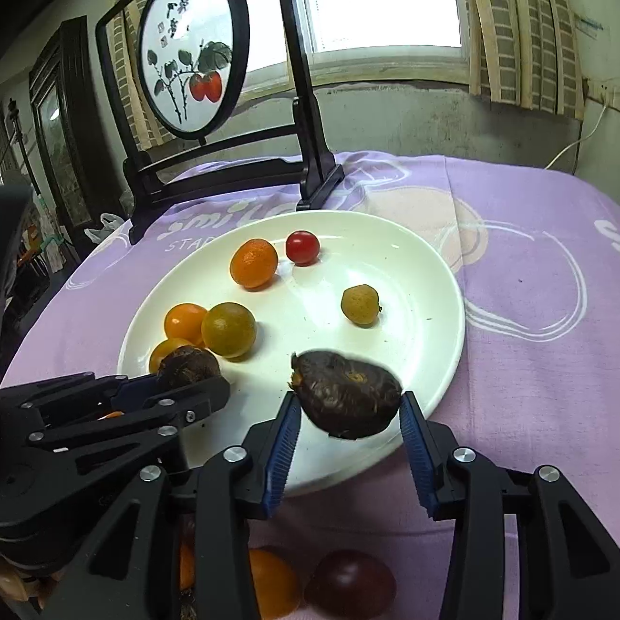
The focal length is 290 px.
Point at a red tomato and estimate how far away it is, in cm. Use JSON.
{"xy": [302, 246], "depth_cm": 24.6}
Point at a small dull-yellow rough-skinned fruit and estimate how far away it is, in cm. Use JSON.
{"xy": [361, 306], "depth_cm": 19.3}
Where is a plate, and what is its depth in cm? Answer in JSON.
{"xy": [416, 336], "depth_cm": 18.9}
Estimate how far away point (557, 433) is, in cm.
13.2
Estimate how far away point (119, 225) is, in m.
0.86
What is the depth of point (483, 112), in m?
0.66
